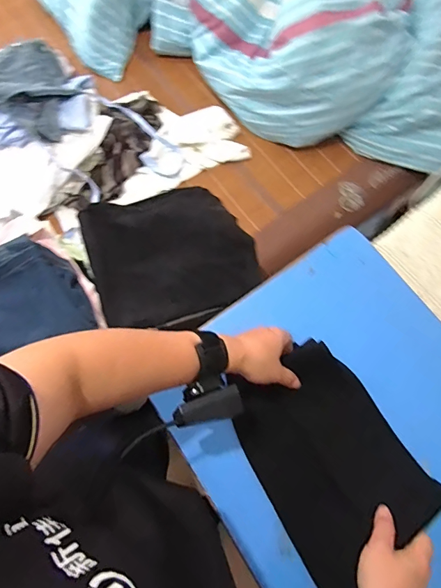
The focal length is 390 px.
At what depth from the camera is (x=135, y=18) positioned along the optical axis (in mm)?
1062

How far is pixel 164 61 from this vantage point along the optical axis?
3.715 ft

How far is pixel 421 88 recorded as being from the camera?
2.943 ft

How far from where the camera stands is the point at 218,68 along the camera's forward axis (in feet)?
3.207

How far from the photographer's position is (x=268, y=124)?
99.8cm

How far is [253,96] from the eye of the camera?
0.940 meters

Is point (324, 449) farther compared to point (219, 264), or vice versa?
point (219, 264)

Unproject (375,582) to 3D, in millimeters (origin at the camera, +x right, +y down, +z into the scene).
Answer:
(148, 270, 418)

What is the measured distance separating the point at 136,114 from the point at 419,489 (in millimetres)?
1034

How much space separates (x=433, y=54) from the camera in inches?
35.34

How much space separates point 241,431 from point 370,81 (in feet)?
2.776

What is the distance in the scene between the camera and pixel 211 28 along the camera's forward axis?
95.7cm

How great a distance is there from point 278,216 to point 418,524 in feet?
2.267

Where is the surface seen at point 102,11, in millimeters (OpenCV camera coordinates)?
(-343, -818, 1010)

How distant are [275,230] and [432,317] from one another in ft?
1.529

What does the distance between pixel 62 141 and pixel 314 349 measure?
81.9 cm

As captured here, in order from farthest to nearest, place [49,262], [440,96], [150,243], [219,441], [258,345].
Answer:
[440,96]
[150,243]
[49,262]
[219,441]
[258,345]

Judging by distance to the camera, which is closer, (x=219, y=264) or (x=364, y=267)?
(x=364, y=267)

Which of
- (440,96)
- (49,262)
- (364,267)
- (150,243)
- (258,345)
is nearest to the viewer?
(258,345)

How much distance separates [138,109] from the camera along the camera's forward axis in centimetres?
105.0

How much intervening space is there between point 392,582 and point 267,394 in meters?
0.213

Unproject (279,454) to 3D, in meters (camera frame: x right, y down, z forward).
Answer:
(0.074, 0.195, 0.522)
